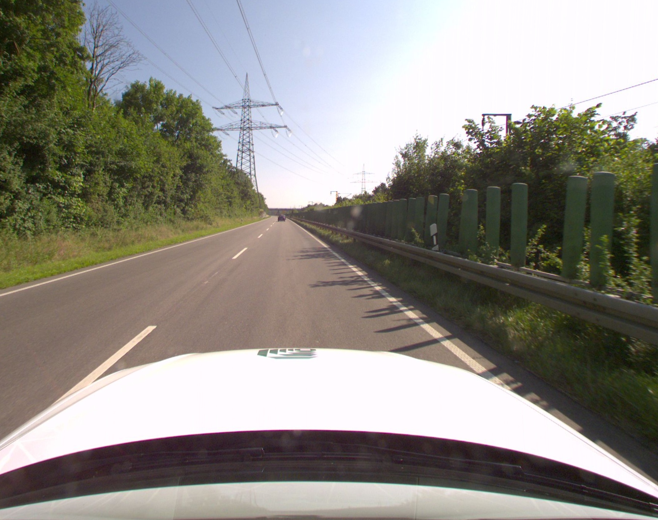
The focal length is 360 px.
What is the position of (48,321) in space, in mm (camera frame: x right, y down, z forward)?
(-4183, 917, 4981)

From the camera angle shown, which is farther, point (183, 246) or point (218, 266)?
point (183, 246)

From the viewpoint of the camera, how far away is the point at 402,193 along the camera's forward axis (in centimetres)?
1756

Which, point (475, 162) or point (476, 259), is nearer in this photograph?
point (476, 259)

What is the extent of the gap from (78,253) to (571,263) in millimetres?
15098

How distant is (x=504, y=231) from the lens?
355 inches

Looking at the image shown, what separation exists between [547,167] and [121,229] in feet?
63.8

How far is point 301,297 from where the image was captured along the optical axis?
22.4ft

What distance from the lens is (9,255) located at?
9935 mm

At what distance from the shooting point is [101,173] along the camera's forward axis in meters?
16.8

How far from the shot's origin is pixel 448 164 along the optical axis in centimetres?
1401

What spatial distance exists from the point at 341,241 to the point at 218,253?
21.3 ft

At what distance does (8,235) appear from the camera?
11.1 metres

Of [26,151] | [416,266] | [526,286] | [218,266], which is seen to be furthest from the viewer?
[26,151]

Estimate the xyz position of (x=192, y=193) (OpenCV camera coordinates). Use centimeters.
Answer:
(-1378, -649, 3392)

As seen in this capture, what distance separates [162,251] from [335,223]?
1188cm

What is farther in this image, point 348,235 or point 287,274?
point 348,235

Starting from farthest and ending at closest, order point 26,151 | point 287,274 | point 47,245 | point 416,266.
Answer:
1. point 26,151
2. point 47,245
3. point 416,266
4. point 287,274

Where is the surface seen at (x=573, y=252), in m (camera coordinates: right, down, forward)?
(2.85, -0.13, 4.70)

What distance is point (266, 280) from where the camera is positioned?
840 cm

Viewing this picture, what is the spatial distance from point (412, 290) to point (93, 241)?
43.9ft

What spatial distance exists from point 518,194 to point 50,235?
52.9ft

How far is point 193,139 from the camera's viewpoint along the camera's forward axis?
31.9 meters
